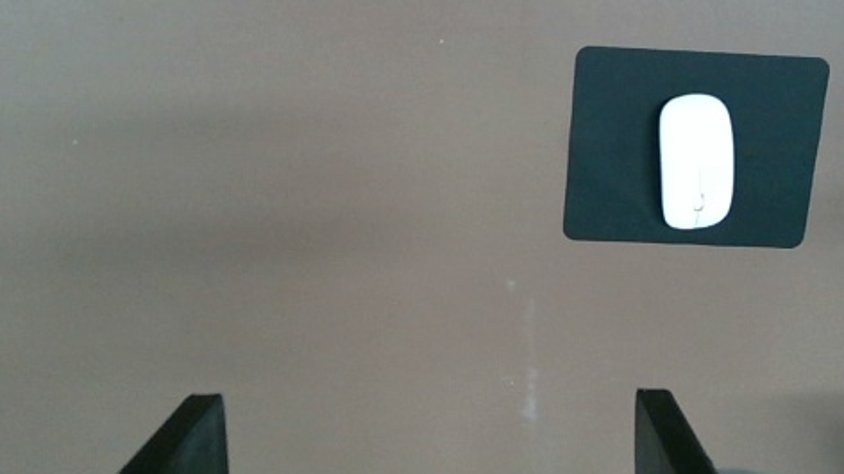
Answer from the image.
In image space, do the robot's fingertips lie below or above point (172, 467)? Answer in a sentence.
In the 2D image, the robot's fingertips are above point (172, 467).

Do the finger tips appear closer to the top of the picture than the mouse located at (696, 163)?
Nope.

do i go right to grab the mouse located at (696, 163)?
yep

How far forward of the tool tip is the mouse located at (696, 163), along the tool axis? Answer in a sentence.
Depth-wise, along the approach, the mouse located at (696, 163) lies in front of the fingers by 39.0 centimetres.

